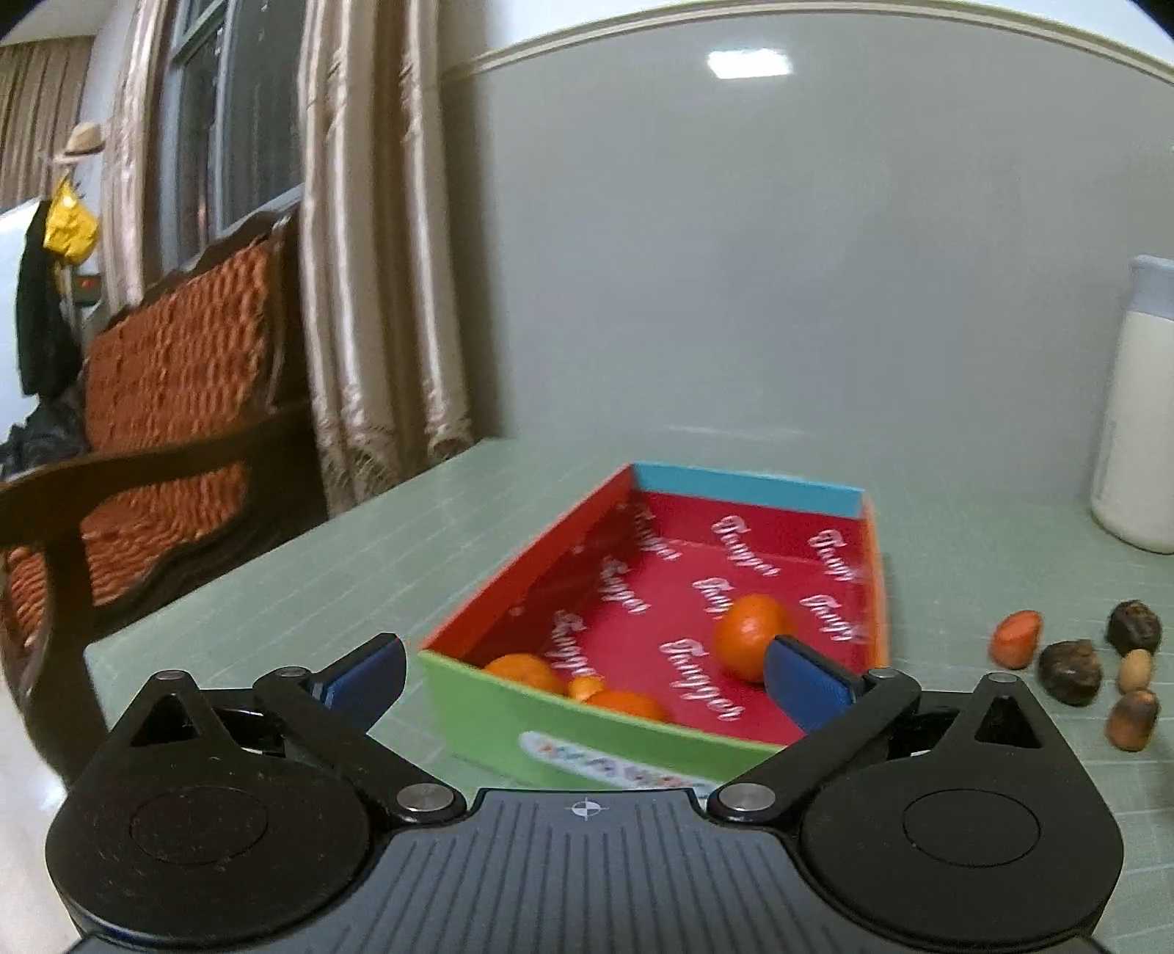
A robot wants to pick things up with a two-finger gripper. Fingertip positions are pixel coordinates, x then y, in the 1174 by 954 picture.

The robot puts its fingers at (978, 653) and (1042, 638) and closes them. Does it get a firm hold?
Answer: Yes

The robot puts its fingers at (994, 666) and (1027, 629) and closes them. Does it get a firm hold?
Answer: Yes

